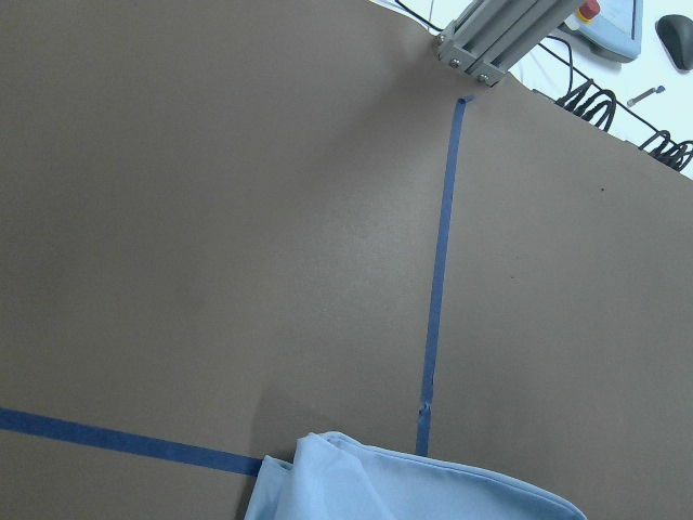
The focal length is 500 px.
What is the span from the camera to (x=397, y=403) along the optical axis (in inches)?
14.13

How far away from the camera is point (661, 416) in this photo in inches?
18.41

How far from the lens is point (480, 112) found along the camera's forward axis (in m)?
0.481

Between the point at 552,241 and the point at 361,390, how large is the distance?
0.247 meters

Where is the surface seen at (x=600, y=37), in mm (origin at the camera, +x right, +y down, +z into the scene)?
(379, -337, 750)

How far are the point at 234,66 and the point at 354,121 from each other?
10.3 centimetres

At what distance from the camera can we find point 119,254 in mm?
309

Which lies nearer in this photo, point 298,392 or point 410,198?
point 298,392

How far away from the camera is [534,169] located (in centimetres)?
49.1

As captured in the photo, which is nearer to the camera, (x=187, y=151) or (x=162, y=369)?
(x=162, y=369)

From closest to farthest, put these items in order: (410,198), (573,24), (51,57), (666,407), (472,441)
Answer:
(51,57)
(472,441)
(410,198)
(666,407)
(573,24)

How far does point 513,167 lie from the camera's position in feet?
1.574

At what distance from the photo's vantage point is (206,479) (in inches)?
11.55

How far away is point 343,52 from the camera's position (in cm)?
43.1

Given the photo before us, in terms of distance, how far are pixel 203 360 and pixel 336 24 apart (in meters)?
0.306

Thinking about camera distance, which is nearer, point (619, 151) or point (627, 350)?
point (627, 350)

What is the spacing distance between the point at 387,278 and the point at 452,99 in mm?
197

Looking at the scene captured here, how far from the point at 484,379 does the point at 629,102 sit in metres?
0.612

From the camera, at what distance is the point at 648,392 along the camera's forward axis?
0.470m

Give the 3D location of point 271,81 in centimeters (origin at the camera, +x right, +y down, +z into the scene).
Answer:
(-5.9, -14.1, 39.2)

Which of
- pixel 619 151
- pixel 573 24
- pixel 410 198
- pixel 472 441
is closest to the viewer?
pixel 472 441

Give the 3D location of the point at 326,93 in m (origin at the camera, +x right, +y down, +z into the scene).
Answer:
(-0.017, -0.138, 0.411)

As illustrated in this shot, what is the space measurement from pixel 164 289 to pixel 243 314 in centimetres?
5.2
